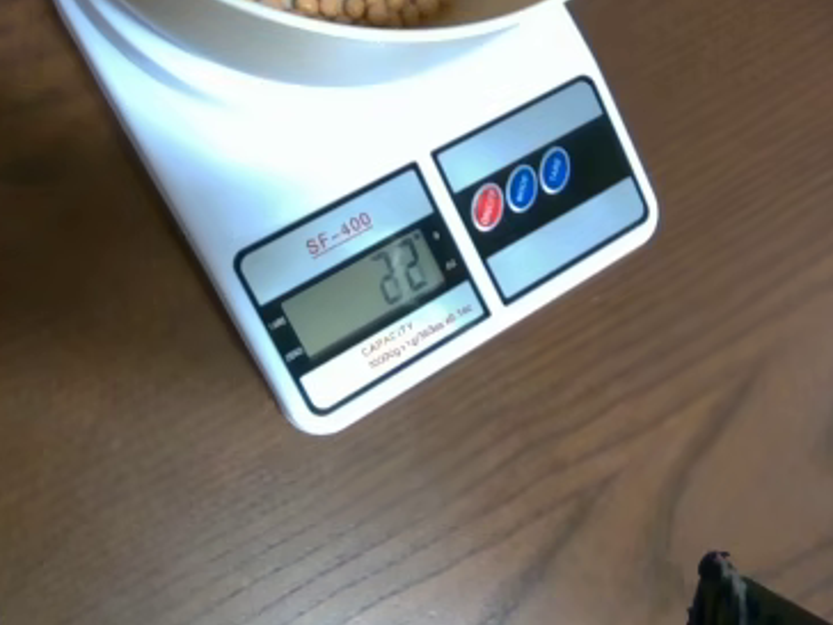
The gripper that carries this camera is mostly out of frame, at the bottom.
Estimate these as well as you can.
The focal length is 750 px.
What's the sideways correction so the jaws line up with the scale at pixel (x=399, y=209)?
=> 0.018 meters right
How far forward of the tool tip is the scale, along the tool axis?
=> Roughly 0.157 meters
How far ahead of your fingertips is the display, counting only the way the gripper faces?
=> Roughly 0.143 meters
